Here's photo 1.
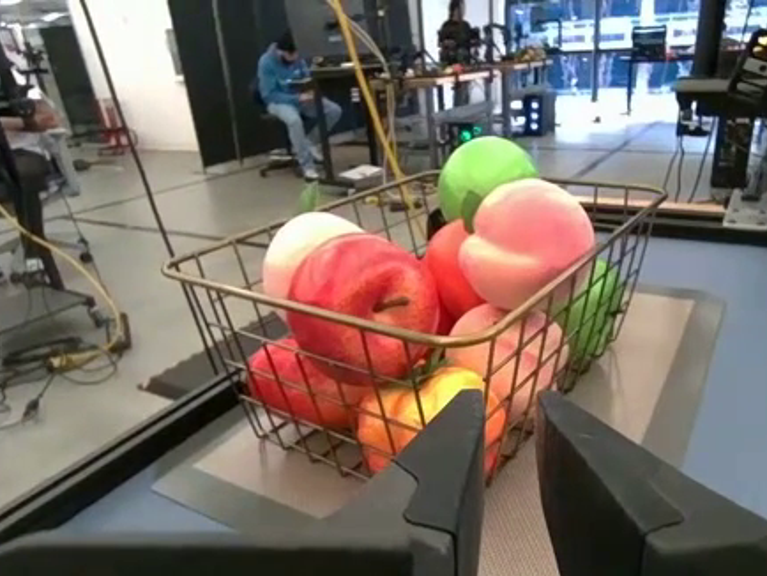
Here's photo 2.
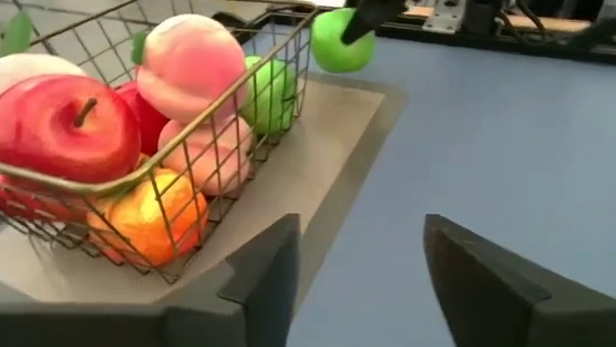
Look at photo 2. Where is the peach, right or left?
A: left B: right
A
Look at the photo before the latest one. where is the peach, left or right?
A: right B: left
A
